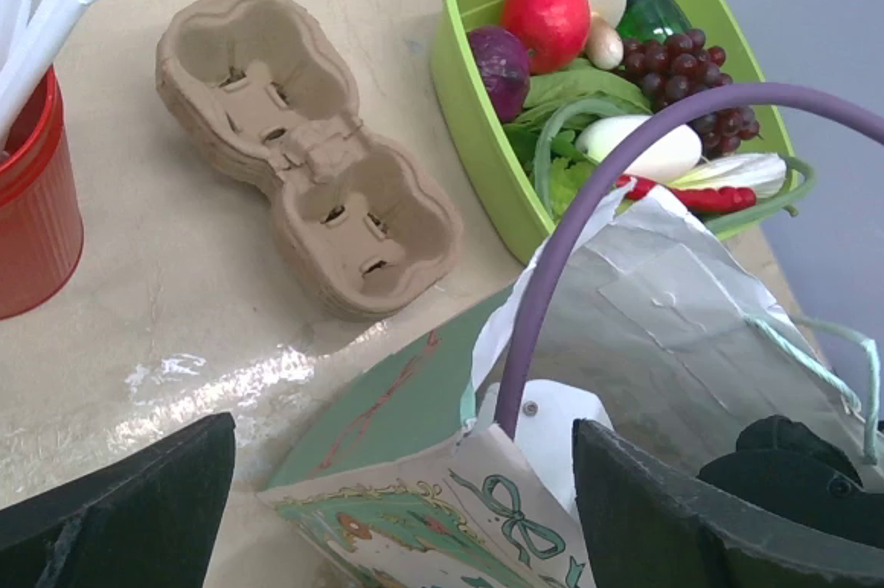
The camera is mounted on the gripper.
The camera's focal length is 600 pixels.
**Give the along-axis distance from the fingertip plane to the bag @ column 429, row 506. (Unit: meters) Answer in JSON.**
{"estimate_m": 0.007}

